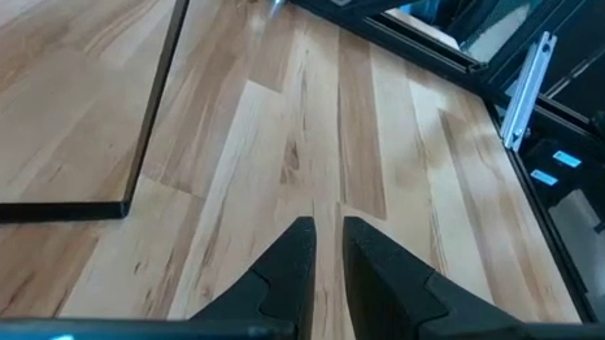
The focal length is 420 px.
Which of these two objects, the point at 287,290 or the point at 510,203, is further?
the point at 510,203

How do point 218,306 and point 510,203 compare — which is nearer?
point 218,306

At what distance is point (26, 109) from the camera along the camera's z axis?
9.29 inches

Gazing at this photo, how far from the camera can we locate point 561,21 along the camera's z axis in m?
0.505

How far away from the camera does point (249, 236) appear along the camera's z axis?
0.248 m

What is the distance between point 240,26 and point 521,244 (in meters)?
0.331

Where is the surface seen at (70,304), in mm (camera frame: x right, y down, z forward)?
(-101, 58, 180)

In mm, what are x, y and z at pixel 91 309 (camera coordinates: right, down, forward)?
(-93, 61, 183)

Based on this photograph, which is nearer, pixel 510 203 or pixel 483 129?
pixel 510 203

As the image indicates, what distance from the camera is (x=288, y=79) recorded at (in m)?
0.387

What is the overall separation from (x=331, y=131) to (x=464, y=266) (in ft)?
0.490

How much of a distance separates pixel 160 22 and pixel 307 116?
15.0 cm

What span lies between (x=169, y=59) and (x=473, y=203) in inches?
12.47

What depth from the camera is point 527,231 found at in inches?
15.46

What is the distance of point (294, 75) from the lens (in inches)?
15.58

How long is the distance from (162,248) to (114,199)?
0.038 meters

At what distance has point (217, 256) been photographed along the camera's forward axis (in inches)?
9.05

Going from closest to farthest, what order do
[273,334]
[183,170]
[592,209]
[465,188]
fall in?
[273,334] < [183,170] < [465,188] < [592,209]

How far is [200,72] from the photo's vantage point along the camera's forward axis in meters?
0.335

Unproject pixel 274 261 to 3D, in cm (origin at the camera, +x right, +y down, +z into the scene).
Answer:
(-0.5, 1.7, 7.7)

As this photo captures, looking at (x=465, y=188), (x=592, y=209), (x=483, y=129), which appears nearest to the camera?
(x=465, y=188)

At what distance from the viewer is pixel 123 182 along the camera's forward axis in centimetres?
23.4

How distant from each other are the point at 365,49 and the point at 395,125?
0.461ft
